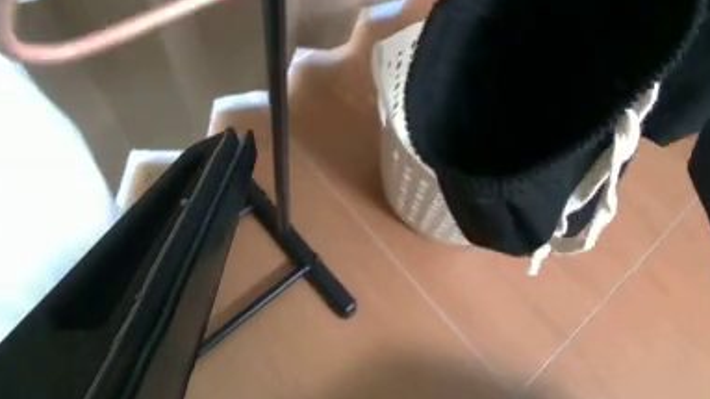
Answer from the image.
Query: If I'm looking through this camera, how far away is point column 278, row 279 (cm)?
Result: 114.2 centimeters, roughly.
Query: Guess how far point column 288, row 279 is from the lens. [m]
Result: Point column 288, row 279 sits about 1.132 meters away.
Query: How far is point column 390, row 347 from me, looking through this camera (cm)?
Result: About 109.6 centimeters.
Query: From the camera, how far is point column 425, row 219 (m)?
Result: 1.092 meters, roughly.
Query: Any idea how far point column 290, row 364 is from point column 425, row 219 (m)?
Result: Around 0.341 meters, point to point.
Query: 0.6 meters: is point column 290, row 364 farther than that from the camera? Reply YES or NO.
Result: YES
